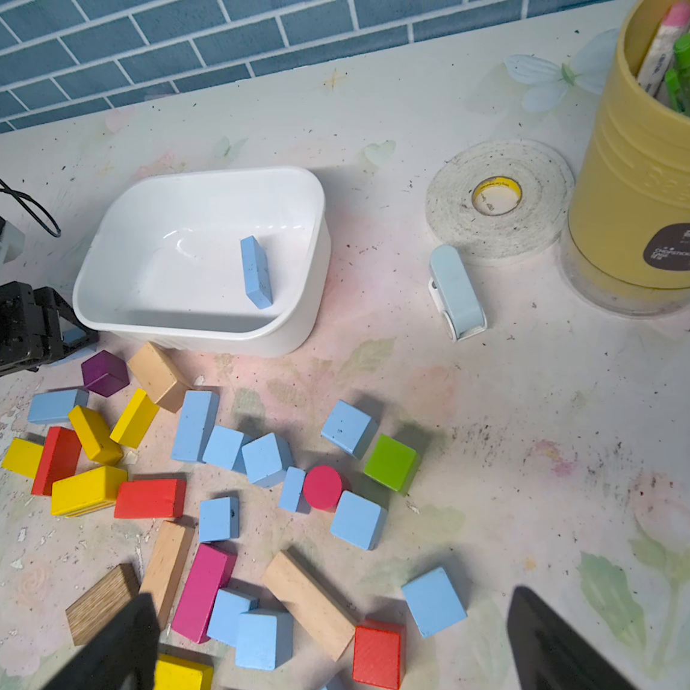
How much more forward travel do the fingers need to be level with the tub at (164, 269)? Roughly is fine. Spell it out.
four hundred seven millimetres

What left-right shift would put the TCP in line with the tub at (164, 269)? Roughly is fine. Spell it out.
left by one hundred eighty-seven millimetres

